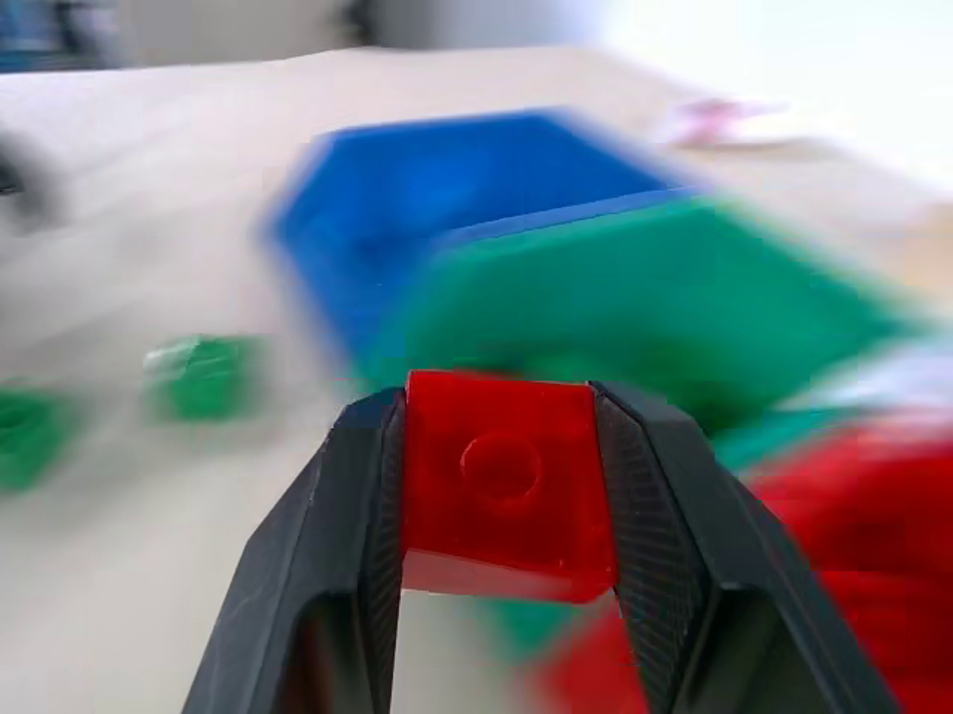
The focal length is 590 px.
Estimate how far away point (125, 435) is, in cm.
23.6
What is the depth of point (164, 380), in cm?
25.2
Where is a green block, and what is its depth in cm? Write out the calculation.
Pixel: (203, 378)
Edges: (203, 336), (203, 420)
Apparent size = 420 − 336 = 84 px
True size ≈ 3.6 cm
Distance = focal length × true size ÷ apparent size = 590 × 3.6 ÷ 84 = 25.3 cm
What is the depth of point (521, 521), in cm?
8.6
